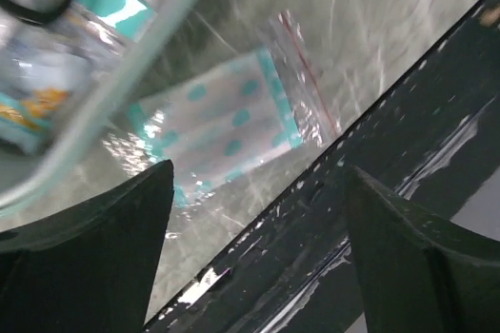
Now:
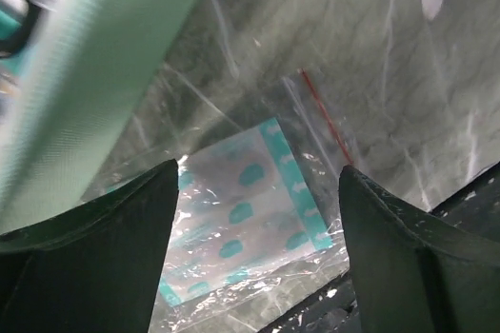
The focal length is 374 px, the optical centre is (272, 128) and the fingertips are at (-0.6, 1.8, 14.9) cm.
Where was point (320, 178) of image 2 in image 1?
[294, 91]
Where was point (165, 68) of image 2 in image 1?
[189, 11]
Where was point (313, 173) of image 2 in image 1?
[290, 87]
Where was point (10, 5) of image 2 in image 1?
out of view
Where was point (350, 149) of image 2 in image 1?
[313, 71]
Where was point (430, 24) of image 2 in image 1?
out of view
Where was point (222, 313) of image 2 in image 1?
[218, 212]
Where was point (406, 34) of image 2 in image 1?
out of view
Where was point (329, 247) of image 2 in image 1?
[299, 145]
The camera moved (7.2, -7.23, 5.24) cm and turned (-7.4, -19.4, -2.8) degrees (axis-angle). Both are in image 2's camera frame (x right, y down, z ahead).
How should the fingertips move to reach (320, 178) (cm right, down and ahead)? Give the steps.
In image 1: (294, 91)
Lens distortion: small
With the camera's turn undone = (294, 91) rotated by (7.4, 19.4, 2.8) degrees = (435, 40)
Parallax in y = 40 - 178 = -138 px
Pixels from centre = 40 - 128 = -88 px
Depth = (focal length * move down - pixels from centre * move ahead) / parallax = (374 * (-7.23) - (-88) * 5.24) / (-138) = (-2704.02 - (-461.12)) / (-138) = -2242.9 / (-138) = 16.3 cm
Right of the camera = (x - centre x) * depth / focal length = (320 - 272) * 16.3 / 374 = 2.1 cm
Down from the camera = (y - centre y) * depth / focal length = (178 - 128) * 16.3 / 374 = 2.2 cm
From the fingertips = (right, down, depth) - fingertips = (2.1, 2.2, 16.3) - (-0.6, 1.8, 14.9) = (2.7, 0.4, 1.4) cm
Is that point where the fingertips would close? maybe
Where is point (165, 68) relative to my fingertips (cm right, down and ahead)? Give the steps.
In image 1: (189, 11)
Lens distortion: small
With the camera's turn undone = (189, 11) rotated by (7.4, 19.4, 2.8) degrees = (324, -44)
Parallax in x = 324 - 165 = 159 px
Pixels from centre = 324 - 272 = 52 px
Depth = (focal length * move right - pixels from centre * move ahead) / parallax = (374 * 7.2 - 52 * 5.24) / 159 = (2692.8 - 272.48) / 159 = 2420.32 / 159 = 15.2 cm
Right of the camera = (x - centre x) * depth / focal length = (165 - 272) * 15.2 / 374 = -4.3 cm
Down from the camera = (y - centre y) * depth / focal length = (68 - 128) * 15.2 / 374 = -2.4 cm
From the fingertips = (right, down, depth) - fingertips = (-4.3, -2.4, 15.2) - (-0.6, 1.8, 14.9) = (-3.7, -4.2, 0.3) cm
Is that point where the fingertips would close? no
